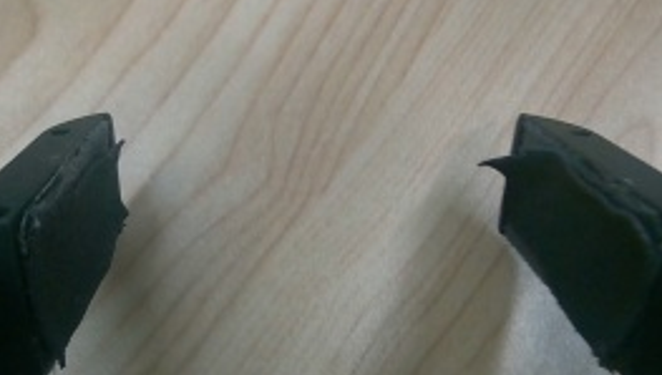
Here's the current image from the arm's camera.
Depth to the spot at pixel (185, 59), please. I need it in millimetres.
115 millimetres.
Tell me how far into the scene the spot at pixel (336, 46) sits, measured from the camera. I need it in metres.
0.121 metres.
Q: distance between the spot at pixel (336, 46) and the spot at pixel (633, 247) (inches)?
2.9 inches.
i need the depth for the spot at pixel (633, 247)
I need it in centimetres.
7.0 centimetres.
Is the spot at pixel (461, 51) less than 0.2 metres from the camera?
Yes.
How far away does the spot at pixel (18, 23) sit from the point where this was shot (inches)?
4.5 inches.
